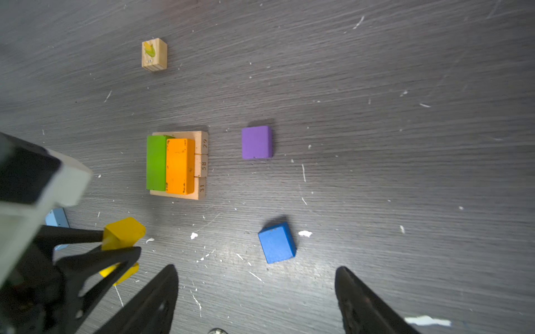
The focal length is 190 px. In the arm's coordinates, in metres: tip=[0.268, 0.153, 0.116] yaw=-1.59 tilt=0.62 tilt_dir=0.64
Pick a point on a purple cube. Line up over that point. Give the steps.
Purple cube: at (257, 149)
Going straight down, the gripper lands at: (295, 222)
Error right in the picture ≈ -0.035 m
Error up in the picture ≈ 0.070 m
Picture right, in the arm's axes = (cos(yaw), sin(yaw)) = (cos(-1.59), sin(-1.59)) = (-0.019, -1.000)
Picture up, in the arm's axes = (-sin(yaw), cos(yaw)) = (1.000, -0.019)
Move = error right * picture right + error up * picture up = -0.035 * (-0.019, -1.000) + 0.070 * (1.000, -0.019) = (0.071, 0.034) m
Goal = tip + move = (0.268, 0.153) + (0.071, 0.034) = (0.339, 0.187) m
Distance to move = sqrt(0.071^2 + 0.034^2) = 0.079 m
Already lined up (within 0.02 m)? 0.079 >= 0.02, so no
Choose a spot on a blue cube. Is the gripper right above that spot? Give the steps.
Blue cube: at (275, 238)
Going straight down, the gripper lands at: (295, 222)
Error right in the picture ≈ -0.017 m
Error up in the picture ≈ -0.012 m
Picture right, in the arm's axes = (cos(yaw), sin(yaw)) = (cos(-1.59), sin(-1.59)) = (-0.019, -1.000)
Picture up, in the arm's axes = (-sin(yaw), cos(yaw)) = (1.000, -0.019)
Move = error right * picture right + error up * picture up = -0.017 * (-0.019, -1.000) + (-0.012) * (1.000, -0.019) = (-0.012, 0.017) m
Goal = tip + move = (0.268, 0.153) + (-0.012, 0.017) = (0.256, 0.170) m
Distance to move = sqrt((-0.012)^2 + 0.017^2) = 0.021 m
Lined up (within 0.02 m)? 0.021 >= 0.02, so no
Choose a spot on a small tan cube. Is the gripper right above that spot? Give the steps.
Small tan cube: at (155, 46)
Going straight down, the gripper lands at: (295, 222)
Error right in the picture ≈ -0.171 m
Error up in the picture ≈ 0.197 m
Picture right, in the arm's axes = (cos(yaw), sin(yaw)) = (cos(-1.59), sin(-1.59)) = (-0.019, -1.000)
Picture up, in the arm's axes = (-sin(yaw), cos(yaw)) = (1.000, -0.019)
Move = error right * picture right + error up * picture up = -0.171 * (-0.019, -1.000) + 0.197 * (1.000, -0.019) = (0.200, 0.167) m
Goal = tip + move = (0.268, 0.153) + (0.200, 0.167) = (0.468, 0.320) m
Distance to move = sqrt(0.200^2 + 0.167^2) = 0.261 m
Lined up (within 0.02 m)? 0.261 >= 0.02, so no
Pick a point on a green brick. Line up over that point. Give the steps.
Green brick: at (157, 150)
Going straight down, the gripper lands at: (295, 222)
Error right in the picture ≈ -0.153 m
Error up in the picture ≈ 0.072 m
Picture right, in the arm's axes = (cos(yaw), sin(yaw)) = (cos(-1.59), sin(-1.59)) = (-0.019, -1.000)
Picture up, in the arm's axes = (-sin(yaw), cos(yaw)) = (1.000, -0.019)
Move = error right * picture right + error up * picture up = -0.153 * (-0.019, -1.000) + 0.072 * (1.000, -0.019) = (0.075, 0.152) m
Goal = tip + move = (0.268, 0.153) + (0.075, 0.152) = (0.343, 0.305) m
Distance to move = sqrt(0.075^2 + 0.152^2) = 0.169 m
Already lined up (within 0.02 m)? 0.169 >= 0.02, so no
